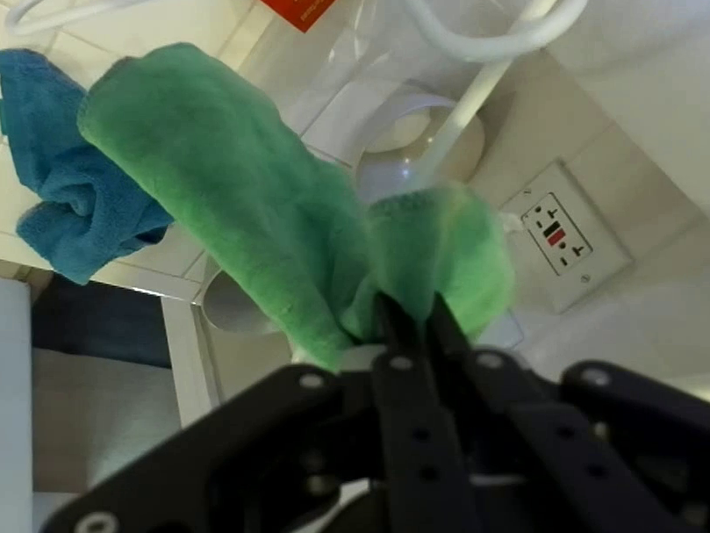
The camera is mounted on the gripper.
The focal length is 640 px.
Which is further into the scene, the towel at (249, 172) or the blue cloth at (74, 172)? The blue cloth
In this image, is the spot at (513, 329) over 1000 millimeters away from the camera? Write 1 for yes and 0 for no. 0
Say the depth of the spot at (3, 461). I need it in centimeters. 171.2 centimeters
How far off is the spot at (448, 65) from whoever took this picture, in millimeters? 582 millimeters
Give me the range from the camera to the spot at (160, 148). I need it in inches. 7.0 inches
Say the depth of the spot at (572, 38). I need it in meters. 0.446 meters
